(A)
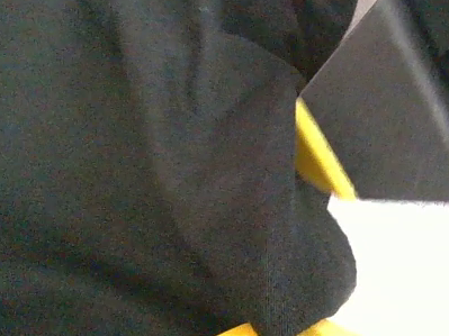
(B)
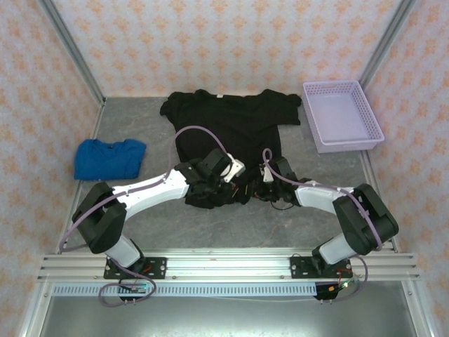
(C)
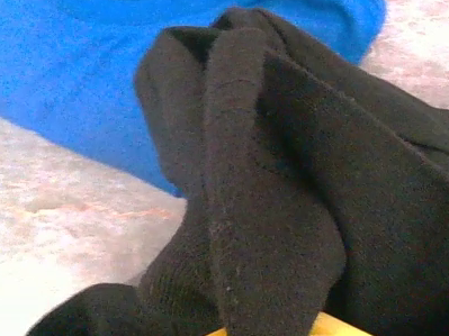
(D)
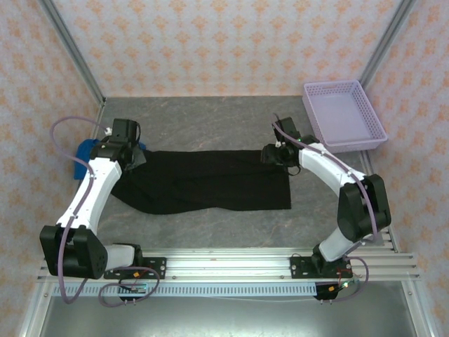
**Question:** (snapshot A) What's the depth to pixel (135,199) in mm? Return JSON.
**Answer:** {"result_mm": 191}

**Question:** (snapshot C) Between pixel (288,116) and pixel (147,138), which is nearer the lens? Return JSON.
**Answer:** {"result": "pixel (288,116)"}

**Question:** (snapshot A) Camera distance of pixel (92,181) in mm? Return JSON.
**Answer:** {"result_mm": 193}

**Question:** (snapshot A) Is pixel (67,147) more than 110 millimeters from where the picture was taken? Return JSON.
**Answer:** {"result": true}

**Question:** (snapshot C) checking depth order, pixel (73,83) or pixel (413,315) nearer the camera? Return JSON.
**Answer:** {"result": "pixel (413,315)"}

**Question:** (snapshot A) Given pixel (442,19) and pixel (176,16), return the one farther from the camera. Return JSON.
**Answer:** {"result": "pixel (176,16)"}

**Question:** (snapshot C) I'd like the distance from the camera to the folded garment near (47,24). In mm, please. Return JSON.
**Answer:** {"result_mm": 260}

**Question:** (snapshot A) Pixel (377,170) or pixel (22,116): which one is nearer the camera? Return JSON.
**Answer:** {"result": "pixel (377,170)"}

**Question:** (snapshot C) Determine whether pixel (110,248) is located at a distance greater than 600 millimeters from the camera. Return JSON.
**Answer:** {"result": false}

